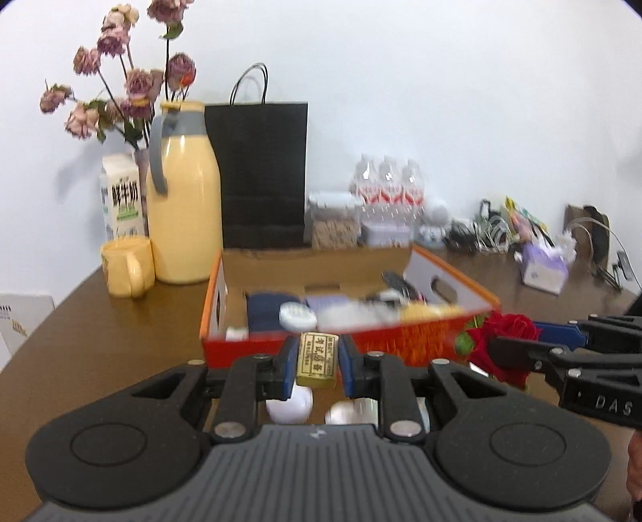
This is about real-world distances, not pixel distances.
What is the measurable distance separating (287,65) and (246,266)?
1.655 ft

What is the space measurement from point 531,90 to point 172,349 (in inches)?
47.67

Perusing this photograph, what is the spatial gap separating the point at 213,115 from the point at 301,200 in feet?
0.86

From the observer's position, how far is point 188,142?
0.43 m

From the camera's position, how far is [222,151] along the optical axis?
56.2 centimetres

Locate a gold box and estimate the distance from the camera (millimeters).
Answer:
[317,359], 126 millimeters

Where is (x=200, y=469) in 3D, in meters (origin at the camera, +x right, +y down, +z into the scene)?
(-0.023, 0.039, 0.045)

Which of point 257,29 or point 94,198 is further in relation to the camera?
point 94,198

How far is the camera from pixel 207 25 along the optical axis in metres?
0.51

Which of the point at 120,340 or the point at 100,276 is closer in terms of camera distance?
the point at 120,340

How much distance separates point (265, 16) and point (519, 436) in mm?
831

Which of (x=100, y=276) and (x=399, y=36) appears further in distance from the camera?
(x=399, y=36)

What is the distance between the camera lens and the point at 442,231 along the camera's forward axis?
77.9cm

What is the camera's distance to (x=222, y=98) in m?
0.60

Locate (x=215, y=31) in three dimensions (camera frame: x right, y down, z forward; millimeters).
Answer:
(-252, -577, 525)

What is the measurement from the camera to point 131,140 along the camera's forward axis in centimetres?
49.3

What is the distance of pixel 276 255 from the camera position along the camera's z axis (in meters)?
0.46

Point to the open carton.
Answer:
(381,345)

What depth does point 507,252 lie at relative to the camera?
0.76 m
